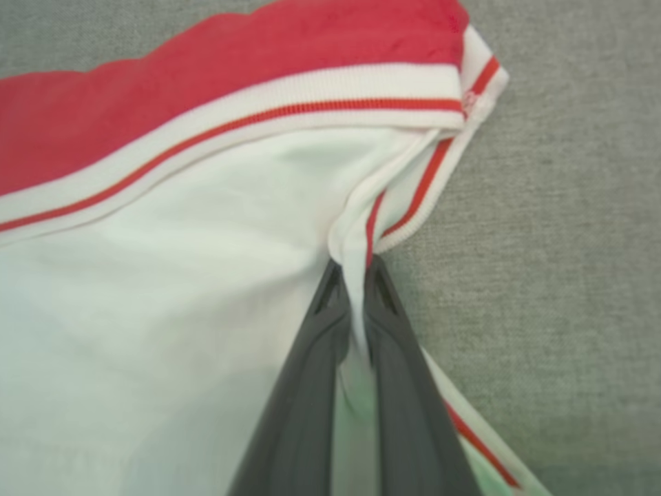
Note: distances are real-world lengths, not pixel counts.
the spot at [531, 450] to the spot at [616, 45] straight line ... 4.8 in
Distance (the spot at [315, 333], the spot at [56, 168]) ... 4.2 in
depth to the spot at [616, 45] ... 3.6 in
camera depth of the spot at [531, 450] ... 3.4 in
